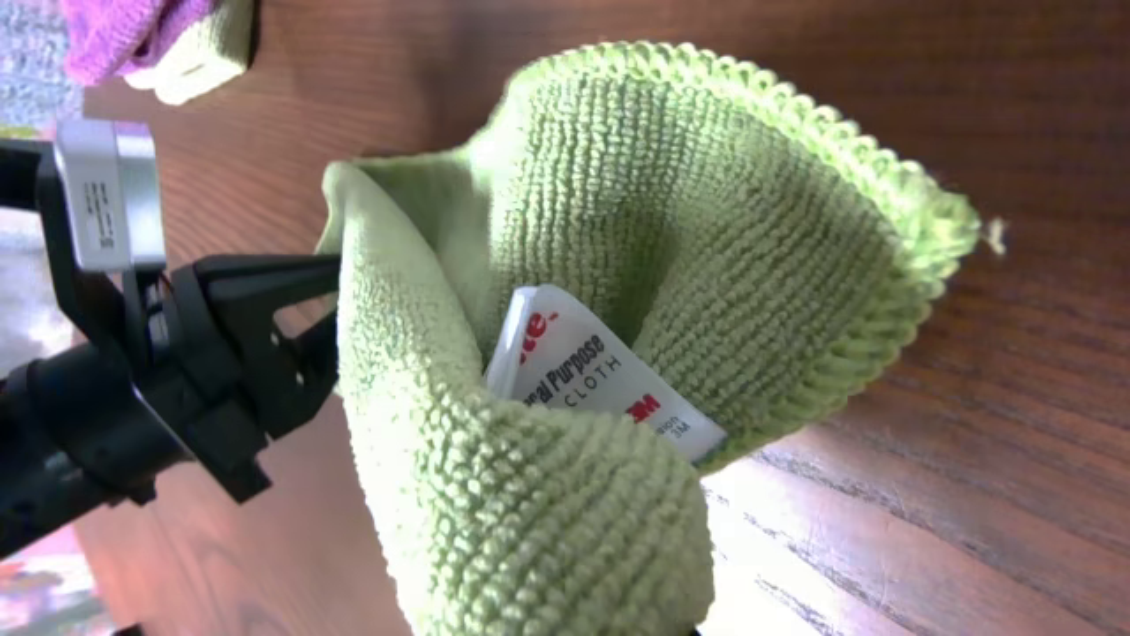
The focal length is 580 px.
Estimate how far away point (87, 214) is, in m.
0.171
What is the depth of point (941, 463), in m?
0.134
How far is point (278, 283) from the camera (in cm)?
21.7
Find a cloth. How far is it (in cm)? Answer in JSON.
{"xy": [202, 62], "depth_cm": 37.8}
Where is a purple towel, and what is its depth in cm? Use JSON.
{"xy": [124, 29], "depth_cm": 35.3}
